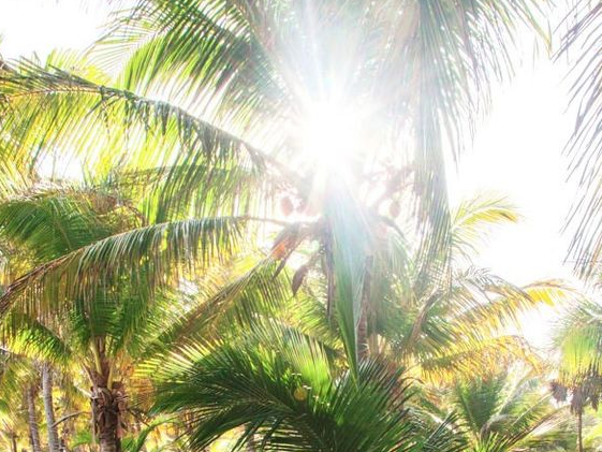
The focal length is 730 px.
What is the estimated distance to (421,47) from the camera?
9.89ft

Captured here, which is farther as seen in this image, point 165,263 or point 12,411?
point 12,411

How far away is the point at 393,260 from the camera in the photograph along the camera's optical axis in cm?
686

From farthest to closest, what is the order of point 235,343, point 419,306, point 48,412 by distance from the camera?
point 48,412 → point 419,306 → point 235,343

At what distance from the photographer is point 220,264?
8.68 m

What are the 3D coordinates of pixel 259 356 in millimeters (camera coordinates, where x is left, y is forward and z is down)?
(288, 5004, 901)

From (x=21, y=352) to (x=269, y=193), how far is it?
17.5 feet

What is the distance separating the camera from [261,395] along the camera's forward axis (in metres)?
4.88

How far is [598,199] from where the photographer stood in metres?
3.97

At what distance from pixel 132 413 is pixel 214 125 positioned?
4314 millimetres

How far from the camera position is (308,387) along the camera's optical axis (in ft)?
15.9

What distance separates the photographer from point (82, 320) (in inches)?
343

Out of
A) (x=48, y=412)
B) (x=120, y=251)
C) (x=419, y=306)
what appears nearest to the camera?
(x=120, y=251)

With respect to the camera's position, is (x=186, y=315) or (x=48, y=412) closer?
(x=186, y=315)

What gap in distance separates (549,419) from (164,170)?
14.4 ft

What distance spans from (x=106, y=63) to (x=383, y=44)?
18.1 feet

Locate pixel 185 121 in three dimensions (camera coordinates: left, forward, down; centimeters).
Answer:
(101, 630, -91)

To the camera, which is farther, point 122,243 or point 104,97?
point 122,243

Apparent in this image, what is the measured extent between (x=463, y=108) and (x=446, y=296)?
6026 millimetres

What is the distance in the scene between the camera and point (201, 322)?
26.3 ft

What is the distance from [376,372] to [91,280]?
3247 millimetres

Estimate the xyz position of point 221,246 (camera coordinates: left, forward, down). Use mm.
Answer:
(783, 7140, 201)

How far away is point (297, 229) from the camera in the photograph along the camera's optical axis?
22.4ft
